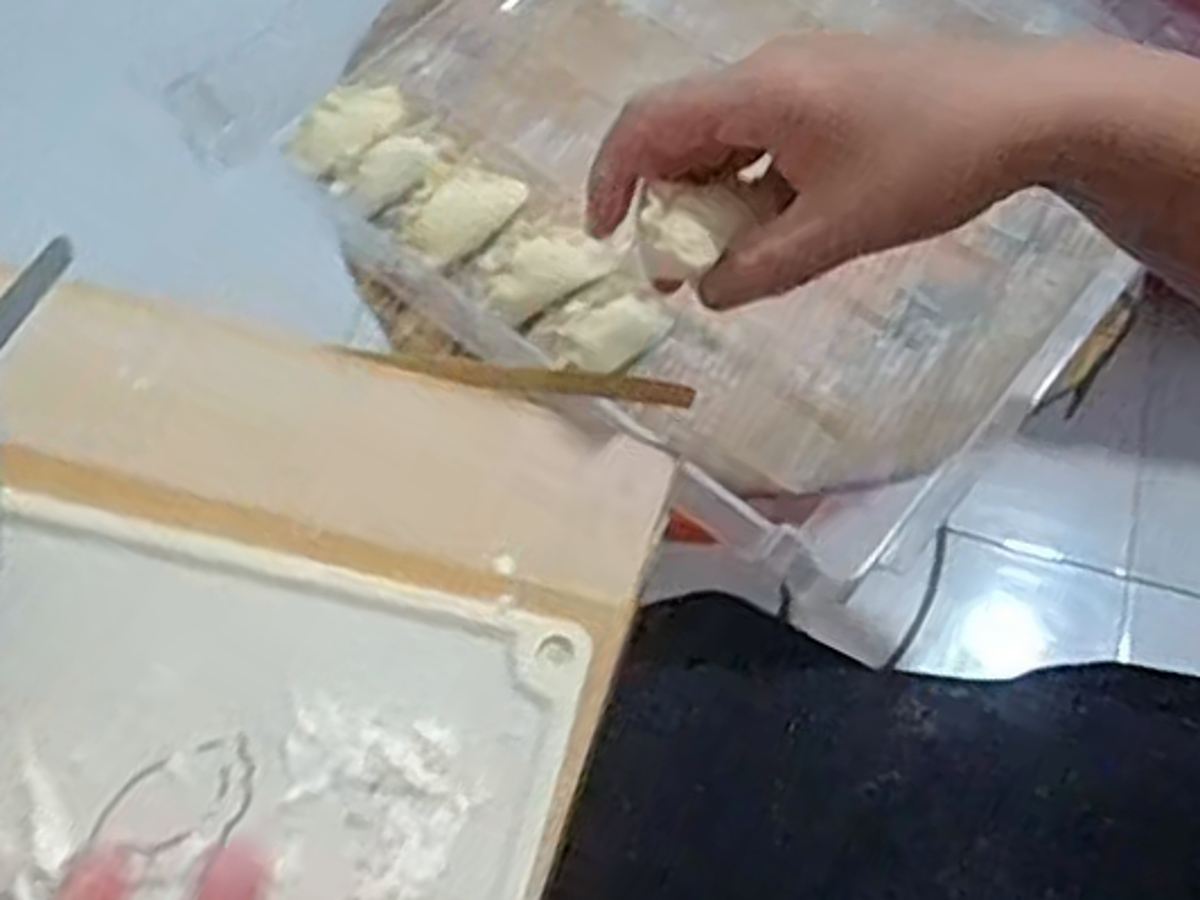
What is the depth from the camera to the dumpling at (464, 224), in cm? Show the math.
Edge pixels: (422, 262), (509, 176)
Actual size across the view ~ 5.0 cm
Apparent size = sqrt((509 - 422)**2 + (262 - 176)**2) = 122 px
Focal length ~ 1350 px
Distance from the camera = focal length * actual size / apparent size = 1350 * 5.0 / 122 = 55.3 cm
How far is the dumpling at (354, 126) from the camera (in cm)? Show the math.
Edge pixels: (295, 166), (394, 86)
Actual size across the view ~ 5.4 cm
Apparent size = sqrt((394 - 295)**2 + (166 - 86)**2) = 127 px
Distance from the camera = focal length * actual size / apparent size = 1350 * 5.4 / 127 = 57.4 cm
